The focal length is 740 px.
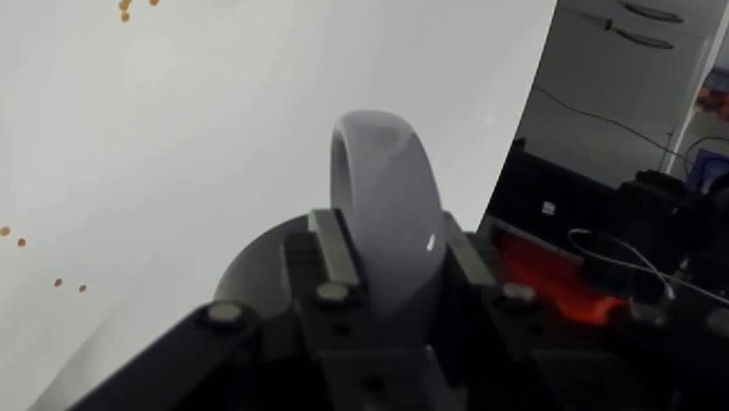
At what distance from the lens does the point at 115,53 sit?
327mm

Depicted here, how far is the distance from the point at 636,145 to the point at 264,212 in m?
2.256

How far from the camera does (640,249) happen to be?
188.6 cm

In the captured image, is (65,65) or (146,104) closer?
(65,65)

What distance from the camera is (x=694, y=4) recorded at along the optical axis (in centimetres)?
220.5

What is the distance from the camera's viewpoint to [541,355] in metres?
0.110

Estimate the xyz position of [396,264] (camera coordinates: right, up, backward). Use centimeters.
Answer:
(0.6, -1.1, -14.7)

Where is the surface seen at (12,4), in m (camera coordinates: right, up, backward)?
(-0.136, 0.078, -0.269)

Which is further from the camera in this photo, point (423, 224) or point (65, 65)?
point (65, 65)

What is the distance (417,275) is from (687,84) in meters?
2.466

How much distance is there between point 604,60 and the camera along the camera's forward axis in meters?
2.485

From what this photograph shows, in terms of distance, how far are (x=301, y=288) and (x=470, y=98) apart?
0.654 meters

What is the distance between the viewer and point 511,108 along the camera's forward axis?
2.912ft

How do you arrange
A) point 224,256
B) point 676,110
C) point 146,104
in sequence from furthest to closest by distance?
point 676,110
point 224,256
point 146,104

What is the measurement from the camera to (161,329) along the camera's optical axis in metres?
0.453

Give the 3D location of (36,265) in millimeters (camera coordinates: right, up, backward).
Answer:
(-156, -29, -337)

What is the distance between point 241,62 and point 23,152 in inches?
5.77

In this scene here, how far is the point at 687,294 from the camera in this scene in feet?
6.053

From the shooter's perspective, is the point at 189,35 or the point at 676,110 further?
the point at 676,110

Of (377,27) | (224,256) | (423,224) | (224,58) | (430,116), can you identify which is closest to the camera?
(423,224)

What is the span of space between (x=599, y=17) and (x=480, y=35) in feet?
5.986

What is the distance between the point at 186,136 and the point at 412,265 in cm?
27.5

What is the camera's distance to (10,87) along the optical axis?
28.3 cm
